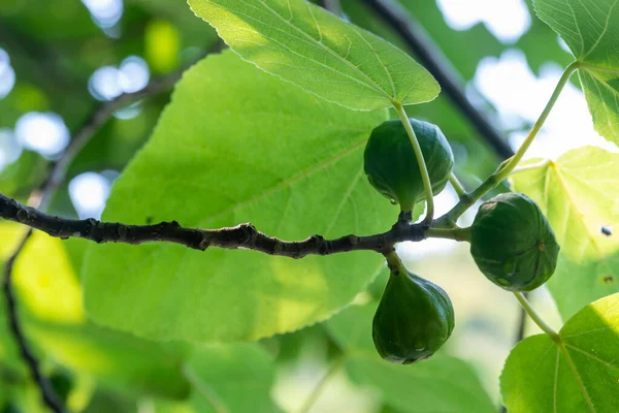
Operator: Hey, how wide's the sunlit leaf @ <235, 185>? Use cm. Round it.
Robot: 12 cm
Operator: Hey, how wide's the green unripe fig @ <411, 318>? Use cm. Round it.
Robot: 3 cm
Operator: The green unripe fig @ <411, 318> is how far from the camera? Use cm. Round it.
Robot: 38 cm
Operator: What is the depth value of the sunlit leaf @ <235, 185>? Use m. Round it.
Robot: 0.46 m
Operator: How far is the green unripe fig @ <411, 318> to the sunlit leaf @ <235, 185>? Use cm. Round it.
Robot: 12 cm
